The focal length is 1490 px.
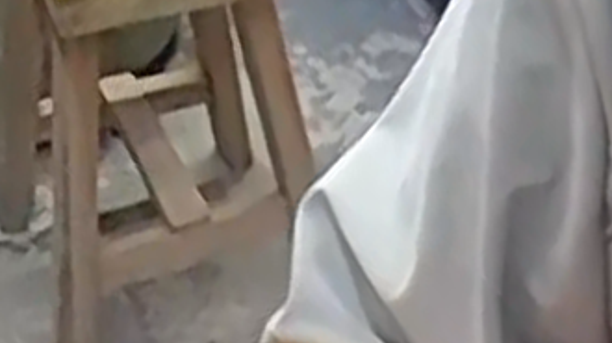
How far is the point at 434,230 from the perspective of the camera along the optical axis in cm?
34.8

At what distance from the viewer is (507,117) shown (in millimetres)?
314

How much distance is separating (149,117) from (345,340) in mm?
1169

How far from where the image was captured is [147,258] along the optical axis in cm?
136.5

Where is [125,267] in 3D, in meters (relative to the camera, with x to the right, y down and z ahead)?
(-0.164, 0.087, 1.361)

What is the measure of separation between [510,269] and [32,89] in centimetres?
116.0

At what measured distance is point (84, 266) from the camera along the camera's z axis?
1.34 metres

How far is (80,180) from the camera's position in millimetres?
1305

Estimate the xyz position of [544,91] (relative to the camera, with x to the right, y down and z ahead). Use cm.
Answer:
(4.9, -1.7, 30.9)

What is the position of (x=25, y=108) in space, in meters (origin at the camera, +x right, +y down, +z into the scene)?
(-0.279, -0.063, 1.483)

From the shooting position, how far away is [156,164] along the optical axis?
1583 millimetres

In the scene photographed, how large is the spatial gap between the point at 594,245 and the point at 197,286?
1.20 metres

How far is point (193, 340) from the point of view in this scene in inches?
57.22

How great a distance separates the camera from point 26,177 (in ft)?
5.13

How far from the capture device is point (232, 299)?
1487 mm

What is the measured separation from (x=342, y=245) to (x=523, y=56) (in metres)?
0.09
